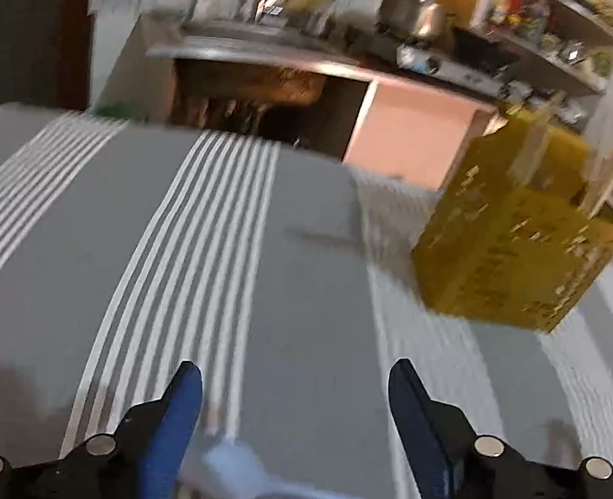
Determine whether the surface at (340, 49) is positioned farther from the camera than the surface at (209, 166). Yes or no? Answer: yes
Determine whether the surface at (17, 348) is positioned farther from the camera than the surface at (333, 345). Yes or no? Answer: no
Determine whether the surface at (366, 86) is positioned farther from the camera than the surface at (465, 20). Yes or no? Answer: no
Compute the depth of the surface at (71, 49) in camera coordinates. Answer: 111.7 centimetres
In the actual world, the surface at (333, 345) is how far from the surface at (366, 86)? Answer: 100.4 centimetres
dist the surface at (209, 166) to the surface at (465, 20)? Answer: 183.4 centimetres
Please compute the straight-line distance between the surface at (340, 49) and the surface at (17, 348). Answer: 130.2 centimetres
